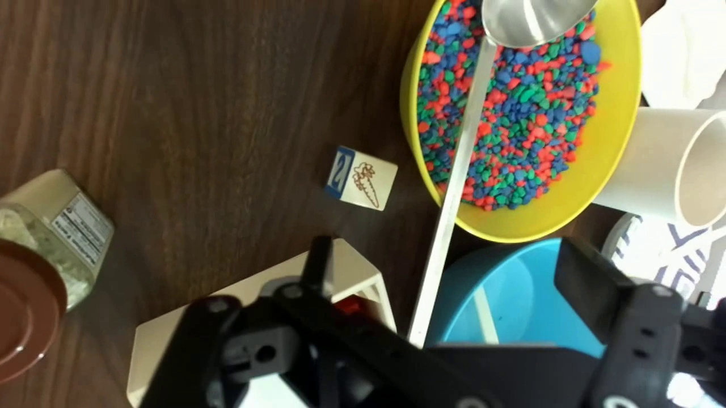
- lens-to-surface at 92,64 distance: 20 cm
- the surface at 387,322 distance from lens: 24 cm
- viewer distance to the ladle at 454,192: 23 cm
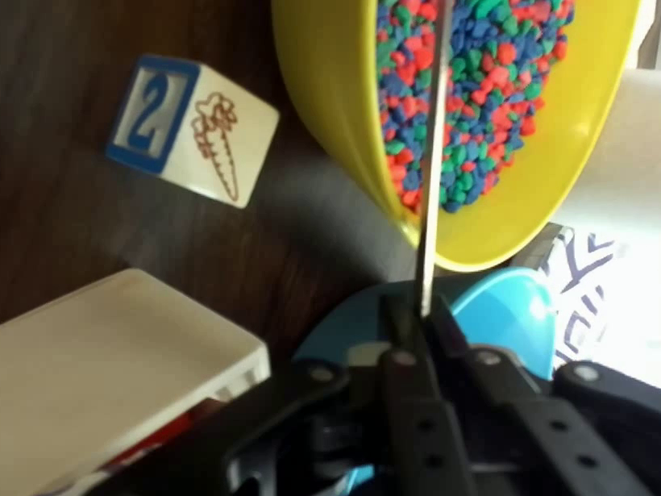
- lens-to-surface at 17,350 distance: 14 cm
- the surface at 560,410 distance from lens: 10 cm
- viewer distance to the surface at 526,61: 23 cm
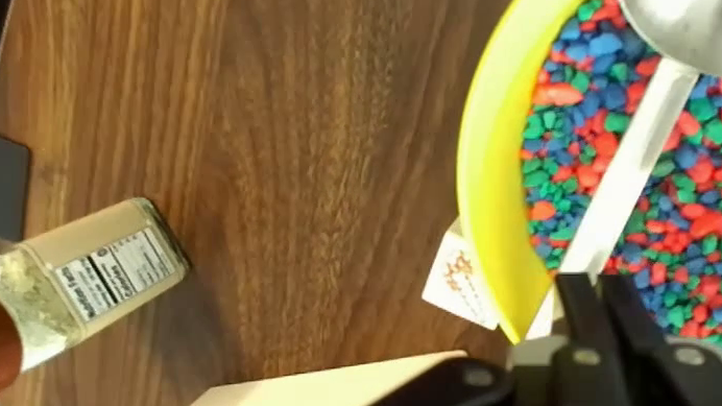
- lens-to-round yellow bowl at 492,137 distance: 23 cm
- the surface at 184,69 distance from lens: 33 cm
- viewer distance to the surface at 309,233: 33 cm
